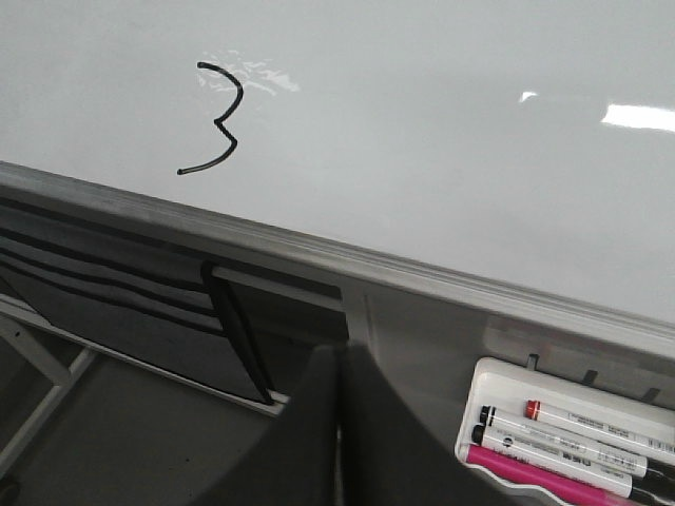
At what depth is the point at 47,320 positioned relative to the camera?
32.73 inches

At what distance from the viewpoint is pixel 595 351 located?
0.286 meters

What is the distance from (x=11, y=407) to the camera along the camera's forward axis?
44.08 inches

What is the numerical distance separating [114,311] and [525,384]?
1.548 ft

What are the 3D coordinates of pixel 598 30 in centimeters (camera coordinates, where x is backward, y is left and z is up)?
(-23.8, -11.7, 9.7)

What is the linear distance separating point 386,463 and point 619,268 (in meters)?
0.233

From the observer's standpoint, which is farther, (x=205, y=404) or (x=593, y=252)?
(x=205, y=404)

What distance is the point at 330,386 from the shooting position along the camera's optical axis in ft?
0.306

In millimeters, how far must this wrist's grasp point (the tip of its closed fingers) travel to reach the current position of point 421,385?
384

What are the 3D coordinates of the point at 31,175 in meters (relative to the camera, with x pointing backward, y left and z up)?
(-0.403, 0.240, 0.051)

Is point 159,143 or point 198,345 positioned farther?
point 198,345

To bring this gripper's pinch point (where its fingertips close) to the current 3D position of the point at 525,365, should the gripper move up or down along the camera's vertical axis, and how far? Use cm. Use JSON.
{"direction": "down", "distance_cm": 6.2}

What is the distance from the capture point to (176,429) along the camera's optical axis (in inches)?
44.23

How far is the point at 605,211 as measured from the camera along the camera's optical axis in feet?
0.841

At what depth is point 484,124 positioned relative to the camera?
26.8cm

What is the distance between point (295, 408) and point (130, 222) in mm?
330

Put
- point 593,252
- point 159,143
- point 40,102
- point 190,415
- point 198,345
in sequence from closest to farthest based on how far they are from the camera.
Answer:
point 593,252 < point 159,143 < point 40,102 < point 198,345 < point 190,415

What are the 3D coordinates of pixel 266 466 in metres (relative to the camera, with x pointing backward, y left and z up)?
(-0.070, 0.010, -0.030)

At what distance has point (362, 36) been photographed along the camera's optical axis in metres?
0.281

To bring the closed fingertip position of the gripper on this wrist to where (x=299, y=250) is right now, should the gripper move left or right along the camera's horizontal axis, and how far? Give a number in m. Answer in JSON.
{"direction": "left", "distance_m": 0.028}

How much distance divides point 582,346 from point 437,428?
0.953 ft

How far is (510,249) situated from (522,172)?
42mm

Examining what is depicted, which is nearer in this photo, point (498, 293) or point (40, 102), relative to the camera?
point (498, 293)

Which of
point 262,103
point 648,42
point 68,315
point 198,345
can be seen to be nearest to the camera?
point 648,42

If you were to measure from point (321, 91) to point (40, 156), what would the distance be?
23.8 cm

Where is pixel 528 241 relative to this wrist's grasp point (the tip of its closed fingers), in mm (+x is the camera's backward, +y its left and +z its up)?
(-157, -98, 32)

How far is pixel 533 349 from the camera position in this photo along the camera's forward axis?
37.4 cm
